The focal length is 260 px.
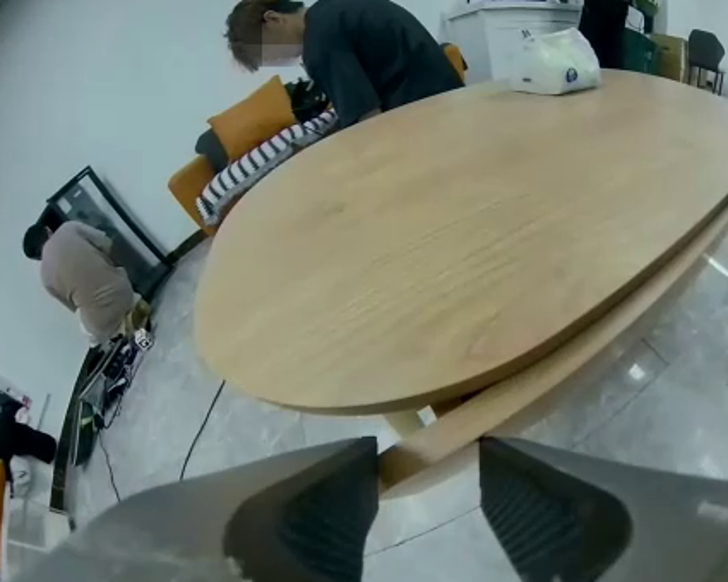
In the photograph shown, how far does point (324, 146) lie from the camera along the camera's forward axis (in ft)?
1.31

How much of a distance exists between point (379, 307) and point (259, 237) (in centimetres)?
16.7

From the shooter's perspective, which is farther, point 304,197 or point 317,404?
point 304,197

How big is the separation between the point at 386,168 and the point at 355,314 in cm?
16.5

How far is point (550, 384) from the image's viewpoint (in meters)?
0.07

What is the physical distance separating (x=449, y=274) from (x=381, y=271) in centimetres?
3.7

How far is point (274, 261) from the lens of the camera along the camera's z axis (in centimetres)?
19.2

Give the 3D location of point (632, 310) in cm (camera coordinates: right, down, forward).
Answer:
(12.1, 0.7, 7.7)

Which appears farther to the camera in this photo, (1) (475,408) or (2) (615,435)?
(2) (615,435)

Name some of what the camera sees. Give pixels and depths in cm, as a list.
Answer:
- drawer (523, 379): 8.2 cm

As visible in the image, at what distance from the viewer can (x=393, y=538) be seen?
1.149 feet

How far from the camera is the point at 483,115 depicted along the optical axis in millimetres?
253

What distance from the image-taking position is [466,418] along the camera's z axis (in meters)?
0.08

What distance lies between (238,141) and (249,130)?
0.09 metres

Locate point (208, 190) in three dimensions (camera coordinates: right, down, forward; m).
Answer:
(-0.844, -0.531, 1.303)

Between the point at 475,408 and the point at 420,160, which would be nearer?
the point at 475,408

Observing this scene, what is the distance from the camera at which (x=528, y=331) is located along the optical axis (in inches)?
3.09

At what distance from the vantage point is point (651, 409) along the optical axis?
0.26 metres
